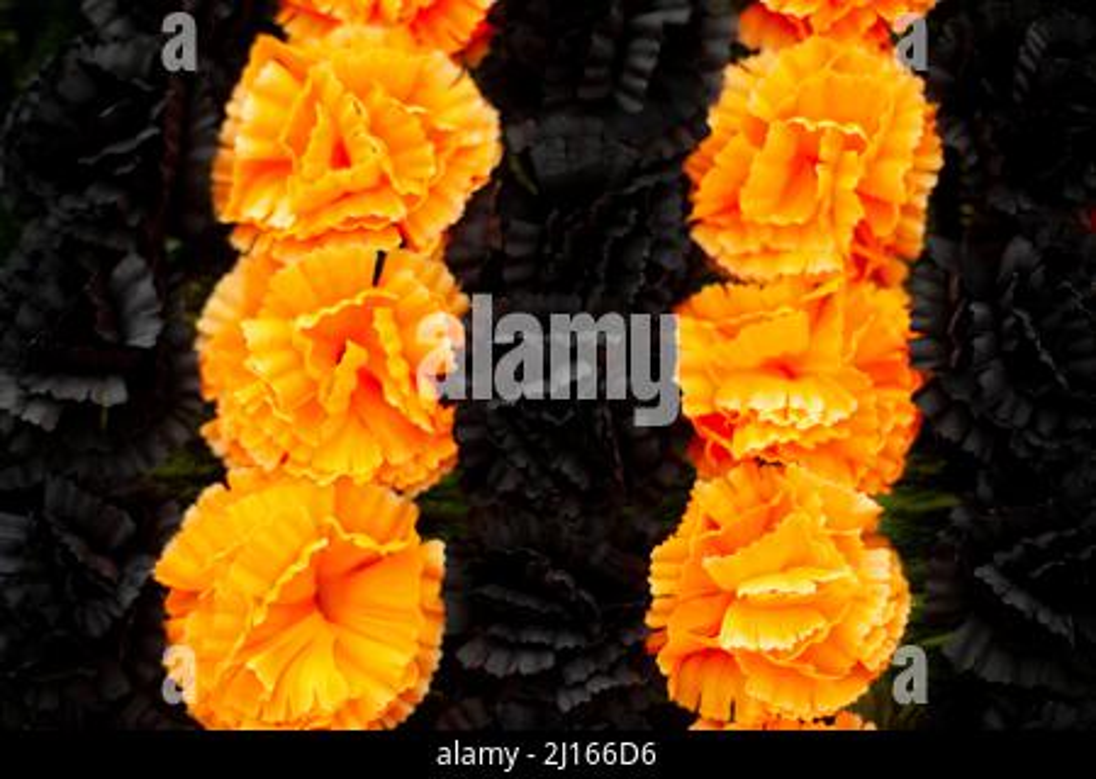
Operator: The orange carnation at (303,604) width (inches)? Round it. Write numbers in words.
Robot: three inches
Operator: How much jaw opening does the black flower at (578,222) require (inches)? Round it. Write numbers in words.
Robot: two inches
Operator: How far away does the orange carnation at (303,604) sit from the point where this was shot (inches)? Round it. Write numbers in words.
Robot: twenty-two inches
